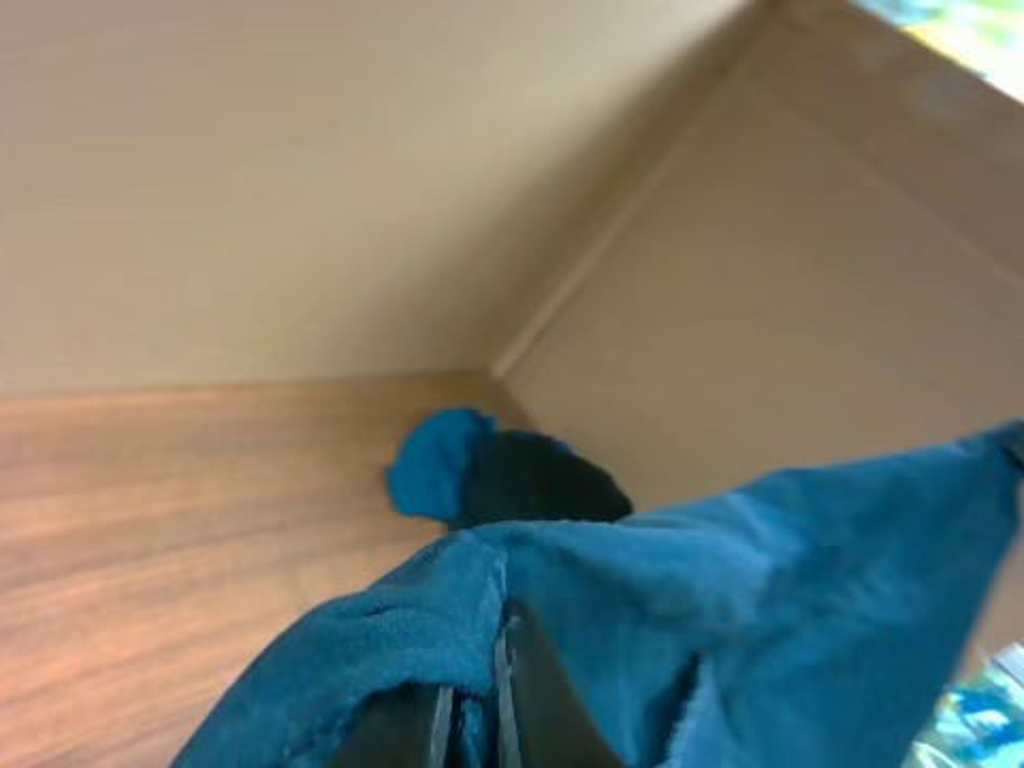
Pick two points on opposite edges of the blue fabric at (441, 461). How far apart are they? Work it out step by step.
Actual span ≈ 9.5 cm
Edges: (403, 445), (464, 472)
Span in pixels = √((464 − 403)² + (472 − 445)²) = 67 px
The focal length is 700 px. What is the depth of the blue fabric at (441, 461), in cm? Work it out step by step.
Distance = focal length × actual span / span in pixels = 700 × 9.5 / 67 = 99.3 cm
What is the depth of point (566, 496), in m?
1.083
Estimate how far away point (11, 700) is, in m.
0.538
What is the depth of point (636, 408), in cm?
114.2
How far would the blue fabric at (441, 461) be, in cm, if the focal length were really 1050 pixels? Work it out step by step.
Distance = focal length × actual span / span in pixels = 1050 × 9.5 / 67 = 148.9 cm
